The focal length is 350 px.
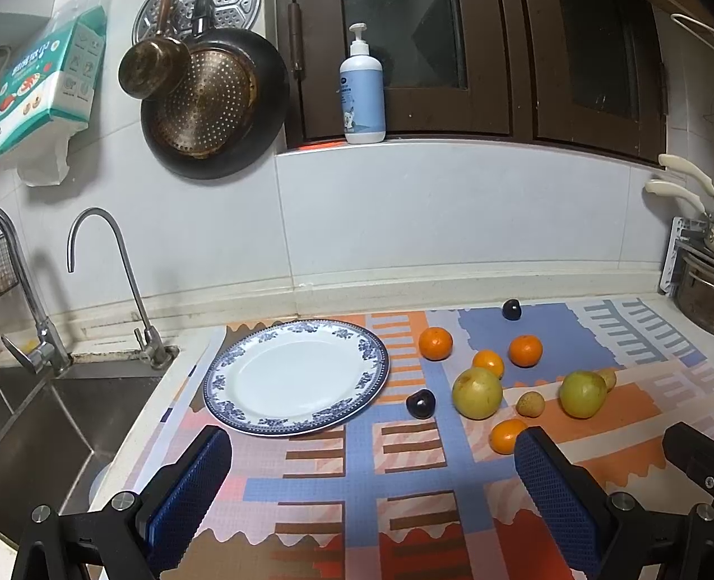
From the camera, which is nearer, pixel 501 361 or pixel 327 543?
pixel 327 543

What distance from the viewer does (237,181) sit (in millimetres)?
458

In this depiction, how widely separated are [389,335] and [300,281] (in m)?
0.17

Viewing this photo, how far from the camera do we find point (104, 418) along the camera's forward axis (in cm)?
35.0

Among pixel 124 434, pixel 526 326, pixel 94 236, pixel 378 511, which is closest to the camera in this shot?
pixel 378 511

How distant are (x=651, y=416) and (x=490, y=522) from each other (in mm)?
230

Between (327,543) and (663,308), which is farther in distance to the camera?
(663,308)

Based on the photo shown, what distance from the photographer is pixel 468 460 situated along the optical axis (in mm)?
254

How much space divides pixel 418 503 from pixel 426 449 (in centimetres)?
5.7

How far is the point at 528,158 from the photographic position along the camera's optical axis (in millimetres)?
444

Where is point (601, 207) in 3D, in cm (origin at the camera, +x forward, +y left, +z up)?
(46.8, -41.1, 15.4)

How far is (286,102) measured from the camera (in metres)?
0.41

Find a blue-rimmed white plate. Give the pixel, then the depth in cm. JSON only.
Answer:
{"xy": [296, 376], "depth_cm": 38.3}

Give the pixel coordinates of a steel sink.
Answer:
(13, 432)

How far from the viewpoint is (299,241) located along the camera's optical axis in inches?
19.62

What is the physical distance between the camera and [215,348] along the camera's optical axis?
18.11 inches

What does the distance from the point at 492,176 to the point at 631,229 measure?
30.7 centimetres

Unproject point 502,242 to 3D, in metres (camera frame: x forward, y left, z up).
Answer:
(0.499, -0.224, 0.077)

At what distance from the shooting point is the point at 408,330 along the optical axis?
0.45 meters
